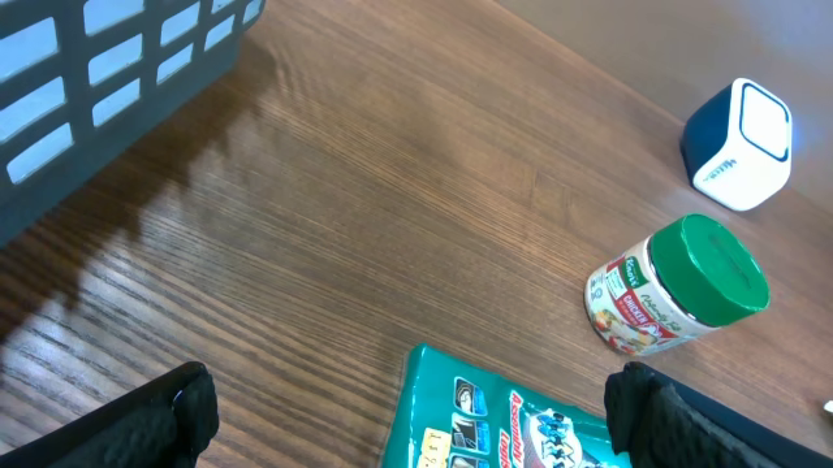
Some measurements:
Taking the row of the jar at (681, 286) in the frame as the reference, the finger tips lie below it.
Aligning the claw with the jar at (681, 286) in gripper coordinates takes 14.8cm to the right and 5.6cm down.
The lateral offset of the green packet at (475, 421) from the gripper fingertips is 2.8cm to the right.
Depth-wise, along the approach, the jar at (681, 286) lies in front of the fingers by 12.7cm.
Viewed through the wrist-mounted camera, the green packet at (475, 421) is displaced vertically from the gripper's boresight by 9.1cm down.
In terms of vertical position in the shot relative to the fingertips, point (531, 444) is further down.
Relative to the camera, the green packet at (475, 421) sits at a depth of 19.5cm.
